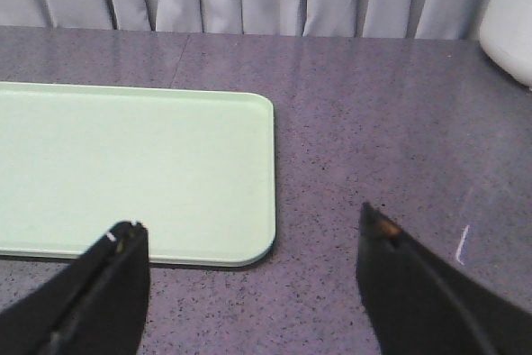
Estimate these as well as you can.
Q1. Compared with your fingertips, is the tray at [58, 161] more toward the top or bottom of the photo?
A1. top

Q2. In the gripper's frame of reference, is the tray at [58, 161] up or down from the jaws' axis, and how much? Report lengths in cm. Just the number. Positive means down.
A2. 11.6

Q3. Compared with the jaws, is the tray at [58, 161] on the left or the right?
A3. left

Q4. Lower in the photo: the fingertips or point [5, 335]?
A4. point [5, 335]

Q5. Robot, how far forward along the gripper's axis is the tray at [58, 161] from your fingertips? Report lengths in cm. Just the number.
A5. 30.5

